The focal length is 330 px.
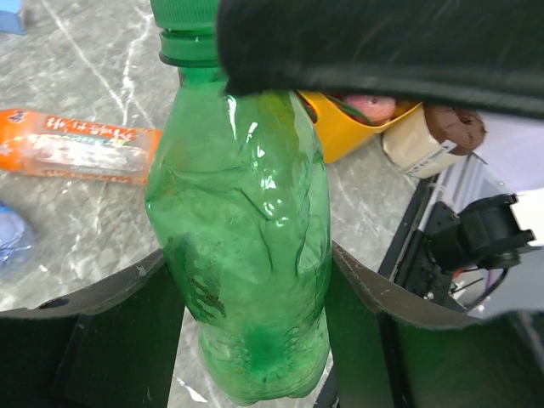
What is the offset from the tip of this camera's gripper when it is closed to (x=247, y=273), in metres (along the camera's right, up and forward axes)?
(0.000, 0.000, -0.060)

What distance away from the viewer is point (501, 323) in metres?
0.039

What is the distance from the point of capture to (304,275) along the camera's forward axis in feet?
0.318

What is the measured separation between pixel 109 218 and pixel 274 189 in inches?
13.13

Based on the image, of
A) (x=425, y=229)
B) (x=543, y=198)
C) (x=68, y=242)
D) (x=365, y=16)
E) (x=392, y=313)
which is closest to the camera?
(x=365, y=16)

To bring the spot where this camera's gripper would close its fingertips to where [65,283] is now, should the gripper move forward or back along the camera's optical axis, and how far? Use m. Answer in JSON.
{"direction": "forward", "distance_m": 0.174}

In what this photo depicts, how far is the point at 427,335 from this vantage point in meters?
0.050

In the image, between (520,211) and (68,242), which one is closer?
(68,242)

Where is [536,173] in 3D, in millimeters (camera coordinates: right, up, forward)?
(523, 64, 647)

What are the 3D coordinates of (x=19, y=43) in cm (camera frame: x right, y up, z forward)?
(-31.1, 20.1, 40.9)

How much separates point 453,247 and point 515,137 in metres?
0.319

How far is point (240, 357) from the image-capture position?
119 mm

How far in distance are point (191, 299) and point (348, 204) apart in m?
0.427

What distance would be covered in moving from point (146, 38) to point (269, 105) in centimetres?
49.9

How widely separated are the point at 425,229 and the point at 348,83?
54.7 cm

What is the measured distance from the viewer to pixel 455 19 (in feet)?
0.155

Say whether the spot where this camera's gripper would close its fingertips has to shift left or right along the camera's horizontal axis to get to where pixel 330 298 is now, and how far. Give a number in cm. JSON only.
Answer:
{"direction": "right", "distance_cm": 2.9}

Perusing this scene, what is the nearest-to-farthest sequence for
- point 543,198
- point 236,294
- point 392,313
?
point 392,313 < point 236,294 < point 543,198

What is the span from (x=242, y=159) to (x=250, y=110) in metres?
0.012

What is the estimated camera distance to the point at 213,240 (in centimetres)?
8.6

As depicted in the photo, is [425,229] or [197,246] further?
[425,229]

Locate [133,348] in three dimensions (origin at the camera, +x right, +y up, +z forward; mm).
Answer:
(-36, -38, 87)

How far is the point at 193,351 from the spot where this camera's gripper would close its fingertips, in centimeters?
24.5

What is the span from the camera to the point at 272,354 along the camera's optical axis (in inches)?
4.59

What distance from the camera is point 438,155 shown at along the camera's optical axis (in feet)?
1.711

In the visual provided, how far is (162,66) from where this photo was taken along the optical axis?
0.478 metres

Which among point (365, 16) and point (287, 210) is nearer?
point (365, 16)
